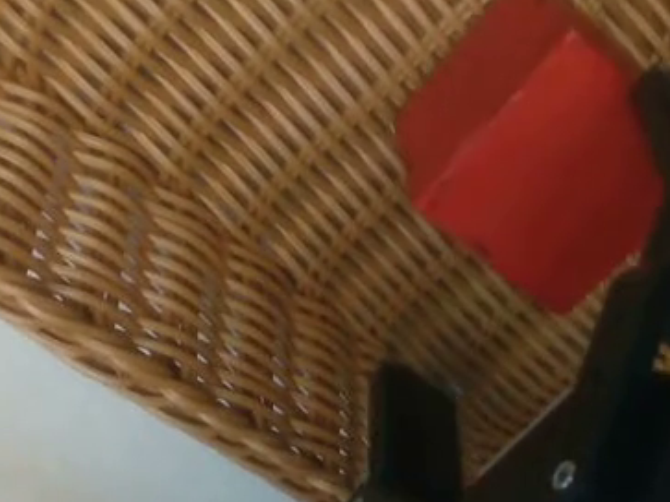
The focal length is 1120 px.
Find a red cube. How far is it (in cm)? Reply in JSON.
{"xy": [534, 167], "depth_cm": 24.2}
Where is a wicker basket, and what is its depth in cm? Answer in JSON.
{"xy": [137, 237], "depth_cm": 28.7}
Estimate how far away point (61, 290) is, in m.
0.265
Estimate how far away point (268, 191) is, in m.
0.307
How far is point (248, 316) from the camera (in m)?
0.306
